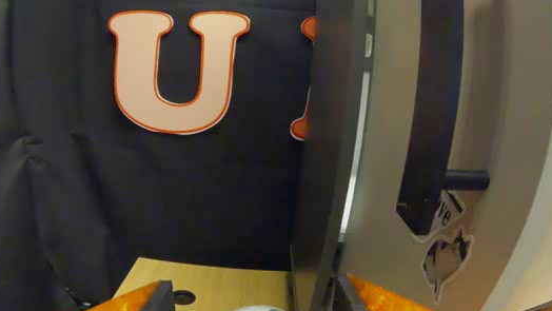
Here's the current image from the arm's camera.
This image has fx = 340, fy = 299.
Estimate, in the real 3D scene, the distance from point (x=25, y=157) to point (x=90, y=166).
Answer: 18.2 centimetres
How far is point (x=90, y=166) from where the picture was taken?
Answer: 80.4 centimetres
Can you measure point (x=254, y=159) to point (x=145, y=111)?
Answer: 30.0 centimetres
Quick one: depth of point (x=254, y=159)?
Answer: 83.3 centimetres
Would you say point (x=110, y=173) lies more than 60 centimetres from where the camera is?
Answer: Yep
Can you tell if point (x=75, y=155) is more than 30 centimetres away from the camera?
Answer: Yep
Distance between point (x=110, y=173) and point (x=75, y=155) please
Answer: 11.3 centimetres
